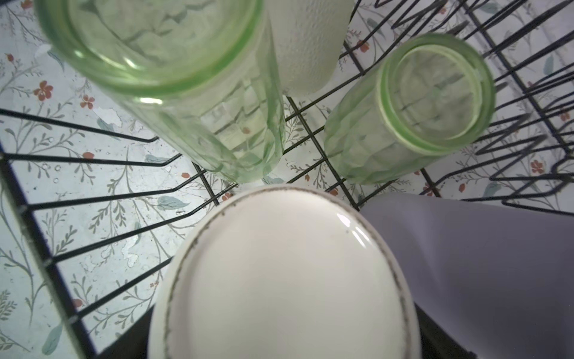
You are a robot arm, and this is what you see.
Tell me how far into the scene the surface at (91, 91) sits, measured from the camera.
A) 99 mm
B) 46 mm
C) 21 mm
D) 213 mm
D
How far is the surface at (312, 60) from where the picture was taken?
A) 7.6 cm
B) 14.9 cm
B
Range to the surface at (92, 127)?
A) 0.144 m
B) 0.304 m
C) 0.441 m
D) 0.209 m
D
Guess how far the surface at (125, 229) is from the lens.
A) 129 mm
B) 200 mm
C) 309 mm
B
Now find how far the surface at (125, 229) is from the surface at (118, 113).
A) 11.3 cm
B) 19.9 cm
A
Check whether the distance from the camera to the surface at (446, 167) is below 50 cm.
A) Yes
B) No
A
